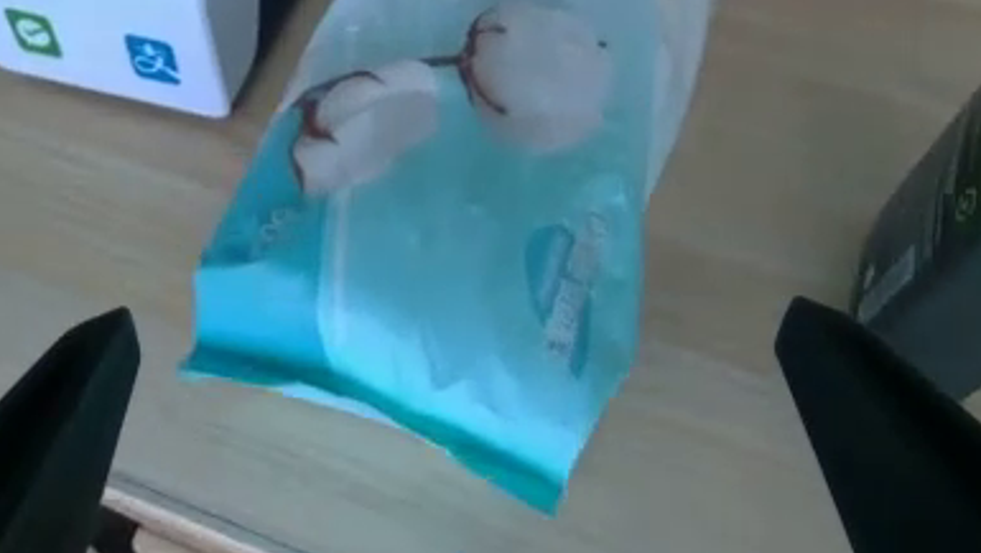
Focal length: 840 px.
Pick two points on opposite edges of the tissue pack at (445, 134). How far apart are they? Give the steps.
Physical span ≈ 10.2 cm
Edges: (295, 75), (645, 214)
Apparent span = sqrt((645 - 295)^2 + (214 - 75)^2) = 377 px
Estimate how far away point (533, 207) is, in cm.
19.7
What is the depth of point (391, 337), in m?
0.190
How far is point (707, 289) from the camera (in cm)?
27.8
